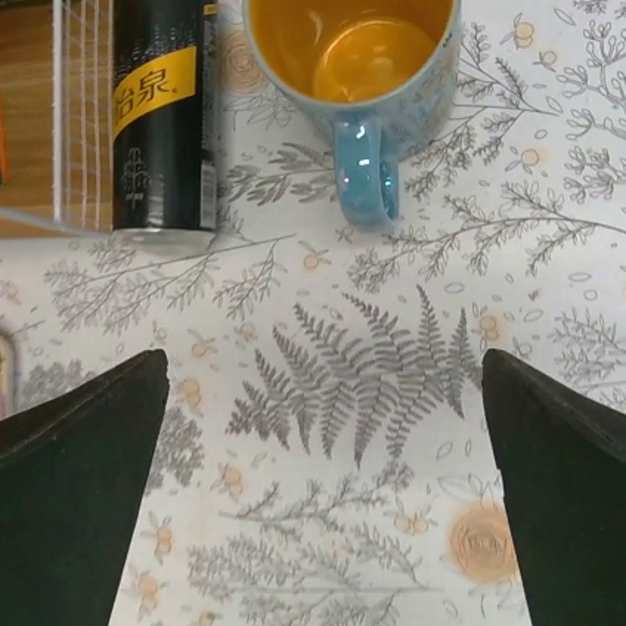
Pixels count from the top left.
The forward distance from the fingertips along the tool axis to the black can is 18.0 cm.
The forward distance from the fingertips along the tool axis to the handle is 10.1 cm.
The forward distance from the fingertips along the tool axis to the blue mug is 22.5 cm.
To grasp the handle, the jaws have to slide right.
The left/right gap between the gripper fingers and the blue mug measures 1.3 cm right.
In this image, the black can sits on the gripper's left.
